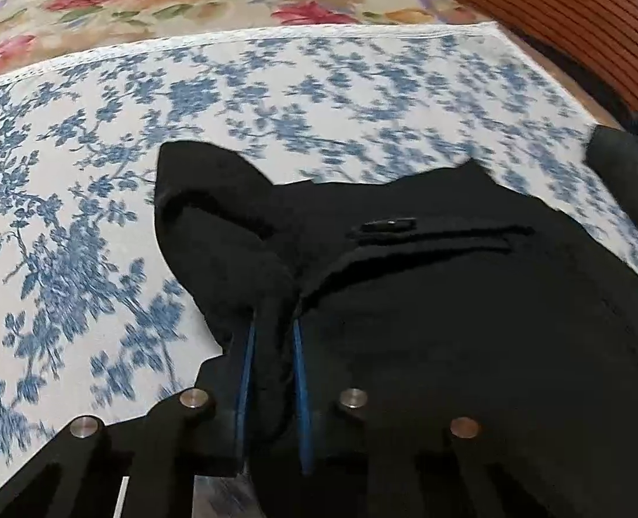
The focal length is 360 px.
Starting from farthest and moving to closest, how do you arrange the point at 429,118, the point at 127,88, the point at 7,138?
the point at 429,118
the point at 127,88
the point at 7,138

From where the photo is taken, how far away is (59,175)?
18.8 centimetres

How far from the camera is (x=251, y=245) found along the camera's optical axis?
0.16 metres

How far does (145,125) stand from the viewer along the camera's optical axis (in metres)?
0.23

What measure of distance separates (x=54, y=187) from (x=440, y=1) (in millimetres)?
635

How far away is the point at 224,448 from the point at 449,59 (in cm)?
46.9

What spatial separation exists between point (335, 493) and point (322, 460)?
0.227ft

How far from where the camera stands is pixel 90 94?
9.53 inches

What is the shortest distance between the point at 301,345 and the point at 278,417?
37 mm

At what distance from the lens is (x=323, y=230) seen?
0.591ft

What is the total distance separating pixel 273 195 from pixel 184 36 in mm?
280

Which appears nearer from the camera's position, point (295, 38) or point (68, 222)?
point (68, 222)

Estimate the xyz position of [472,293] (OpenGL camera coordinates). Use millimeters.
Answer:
(83, -19, -181)

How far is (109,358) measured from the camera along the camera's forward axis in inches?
5.40

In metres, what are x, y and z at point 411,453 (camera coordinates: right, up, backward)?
(0.019, -0.039, -0.063)

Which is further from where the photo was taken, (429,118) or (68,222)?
(429,118)

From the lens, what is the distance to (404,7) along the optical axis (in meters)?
0.47

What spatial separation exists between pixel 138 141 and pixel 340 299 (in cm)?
17.7

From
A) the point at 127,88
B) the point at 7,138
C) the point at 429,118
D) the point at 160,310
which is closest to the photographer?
the point at 160,310

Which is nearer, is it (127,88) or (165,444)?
(165,444)

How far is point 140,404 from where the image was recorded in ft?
0.43

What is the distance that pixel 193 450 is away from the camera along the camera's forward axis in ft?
0.21

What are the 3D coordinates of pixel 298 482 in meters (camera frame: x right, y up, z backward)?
(-0.005, -0.084, -0.117)
